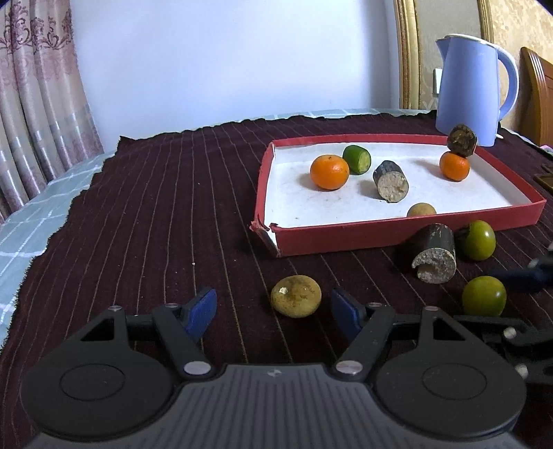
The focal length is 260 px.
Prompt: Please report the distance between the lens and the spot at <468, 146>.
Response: ~23.4 cm.

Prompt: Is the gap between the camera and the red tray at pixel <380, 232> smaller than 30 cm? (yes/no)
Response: Yes.

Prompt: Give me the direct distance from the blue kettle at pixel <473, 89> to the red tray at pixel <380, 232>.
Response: ~43.7 cm.

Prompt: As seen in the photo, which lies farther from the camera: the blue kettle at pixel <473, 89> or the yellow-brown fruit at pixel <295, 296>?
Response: The blue kettle.

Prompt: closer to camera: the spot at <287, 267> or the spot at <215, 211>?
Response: The spot at <287, 267>.

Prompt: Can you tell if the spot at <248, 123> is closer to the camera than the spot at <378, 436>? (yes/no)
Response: No.

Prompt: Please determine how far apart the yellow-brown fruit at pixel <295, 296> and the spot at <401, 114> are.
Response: ~63.6 cm.

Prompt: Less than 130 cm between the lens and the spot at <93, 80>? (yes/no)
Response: Yes.

